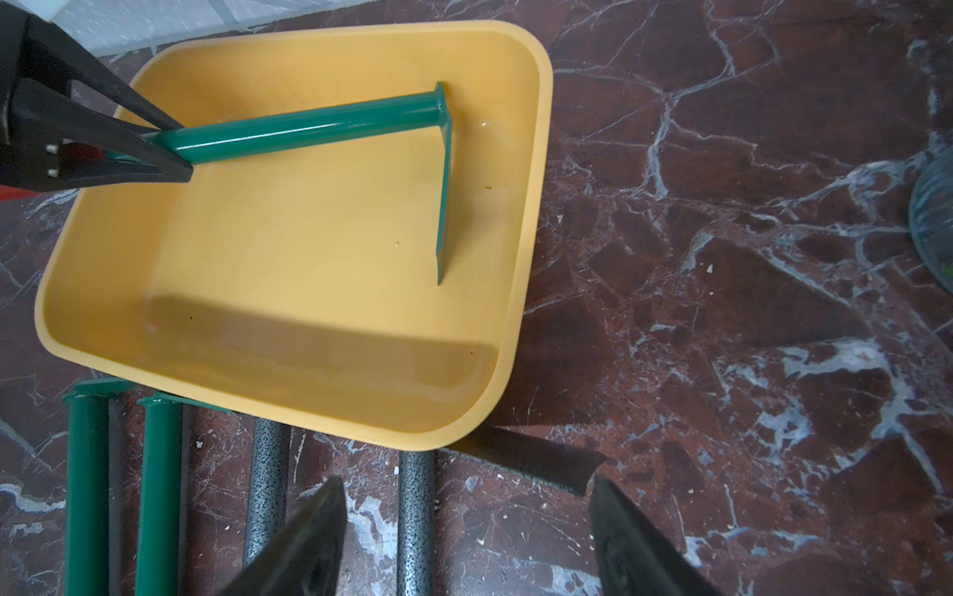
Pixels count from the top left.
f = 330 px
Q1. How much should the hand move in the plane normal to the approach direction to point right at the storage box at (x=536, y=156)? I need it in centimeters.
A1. 3.8 centimetres to the right; 7.1 centimetres up.

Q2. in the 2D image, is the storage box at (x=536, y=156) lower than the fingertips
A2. No.

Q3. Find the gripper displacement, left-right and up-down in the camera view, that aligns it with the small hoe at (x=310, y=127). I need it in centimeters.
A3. 11.3 centimetres to the left; 8.4 centimetres up.

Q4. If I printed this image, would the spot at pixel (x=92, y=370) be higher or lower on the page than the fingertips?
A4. Higher.

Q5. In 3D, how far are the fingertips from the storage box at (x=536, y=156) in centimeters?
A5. Approx. 16.0 centimetres.

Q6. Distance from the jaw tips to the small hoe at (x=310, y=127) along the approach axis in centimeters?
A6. Approx. 20.2 centimetres.

